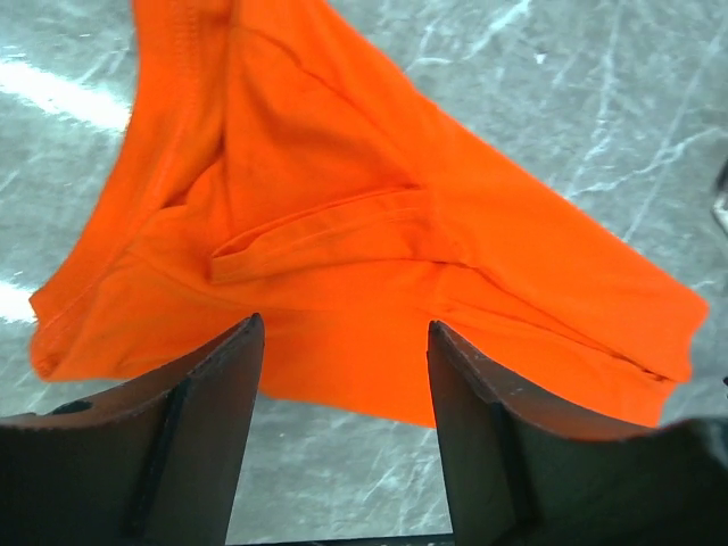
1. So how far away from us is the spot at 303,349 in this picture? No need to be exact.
about 29 cm
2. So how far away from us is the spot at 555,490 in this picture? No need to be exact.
about 6 cm
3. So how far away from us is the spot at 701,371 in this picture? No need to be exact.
about 59 cm
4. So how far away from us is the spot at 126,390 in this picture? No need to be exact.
about 9 cm
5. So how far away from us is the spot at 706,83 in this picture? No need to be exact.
about 48 cm
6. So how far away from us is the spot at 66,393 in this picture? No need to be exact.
about 24 cm
